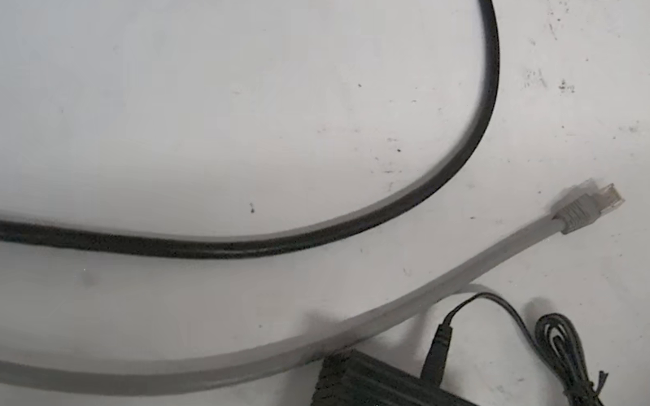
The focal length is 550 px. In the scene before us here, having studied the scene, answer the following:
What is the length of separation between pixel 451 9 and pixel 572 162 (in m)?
0.099

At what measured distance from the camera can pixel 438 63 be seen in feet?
0.912

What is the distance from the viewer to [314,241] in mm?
216

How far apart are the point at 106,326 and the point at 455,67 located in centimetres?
19.6

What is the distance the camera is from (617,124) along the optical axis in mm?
312

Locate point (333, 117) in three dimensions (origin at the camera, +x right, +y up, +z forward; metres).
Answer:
(0.005, 0.033, 0.245)

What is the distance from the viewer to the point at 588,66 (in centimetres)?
32.0

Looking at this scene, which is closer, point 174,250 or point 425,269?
point 174,250

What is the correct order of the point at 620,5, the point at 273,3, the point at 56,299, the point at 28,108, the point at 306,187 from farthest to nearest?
the point at 620,5 > the point at 273,3 > the point at 306,187 > the point at 28,108 > the point at 56,299

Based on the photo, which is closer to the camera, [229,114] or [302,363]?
[302,363]

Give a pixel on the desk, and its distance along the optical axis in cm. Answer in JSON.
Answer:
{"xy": [29, 13], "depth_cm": 21.6}

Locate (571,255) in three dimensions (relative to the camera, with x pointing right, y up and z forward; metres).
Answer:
(0.125, -0.025, 0.265)

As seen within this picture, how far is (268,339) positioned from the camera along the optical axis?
0.656 feet

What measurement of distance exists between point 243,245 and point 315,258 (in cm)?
2.9

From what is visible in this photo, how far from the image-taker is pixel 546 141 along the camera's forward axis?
28.6 centimetres

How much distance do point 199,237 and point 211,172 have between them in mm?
25

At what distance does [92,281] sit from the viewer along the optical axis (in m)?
0.188

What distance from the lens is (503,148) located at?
0.898 ft
